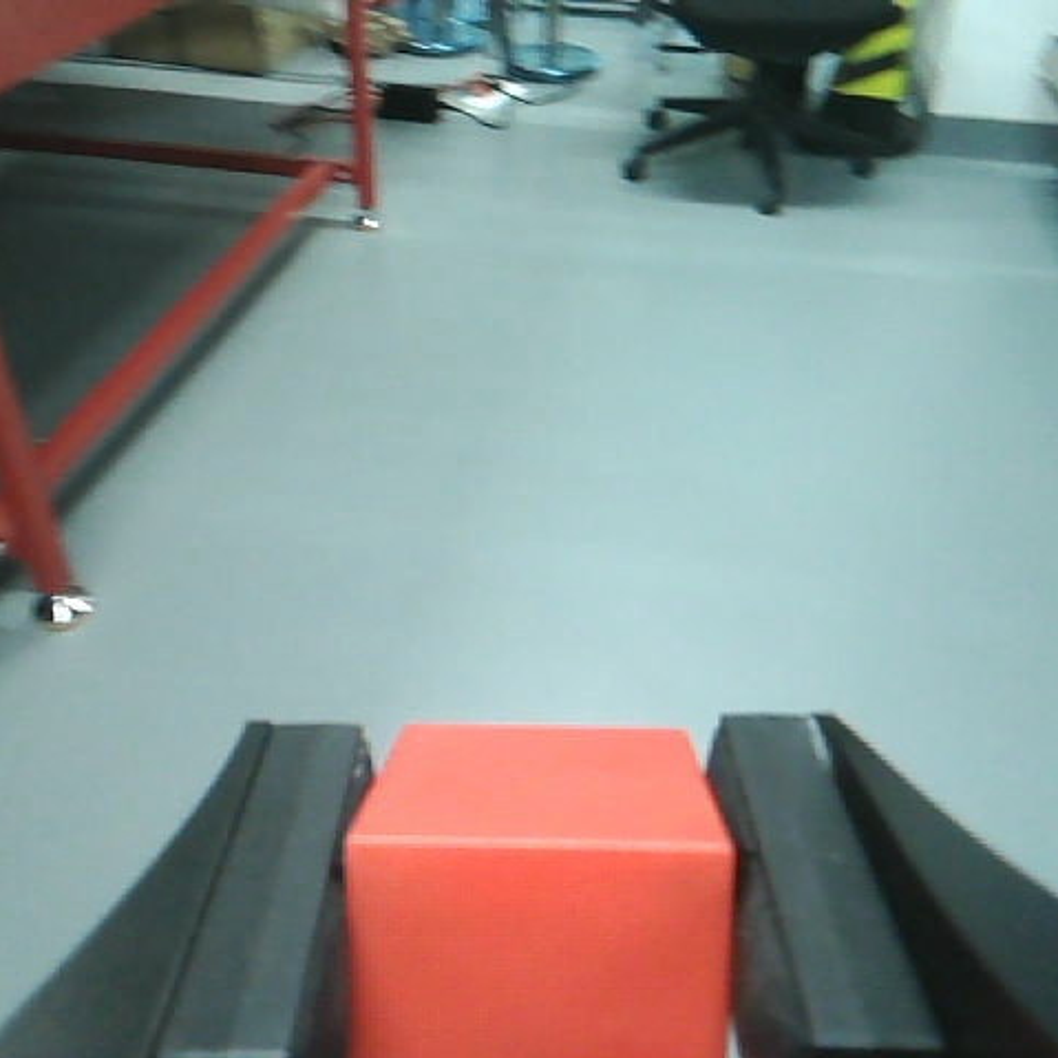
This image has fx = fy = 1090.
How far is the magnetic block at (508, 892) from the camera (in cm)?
10.1
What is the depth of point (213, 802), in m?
0.101
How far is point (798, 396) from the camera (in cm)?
201.7
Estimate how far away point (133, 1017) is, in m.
0.072
